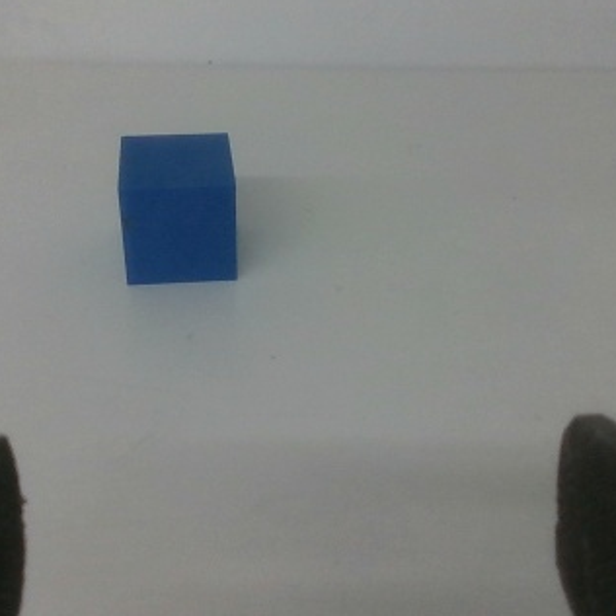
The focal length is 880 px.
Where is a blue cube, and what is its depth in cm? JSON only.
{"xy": [176, 207], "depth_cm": 37.9}
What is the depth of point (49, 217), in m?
0.455
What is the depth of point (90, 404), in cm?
34.0
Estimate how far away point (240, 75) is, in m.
0.616
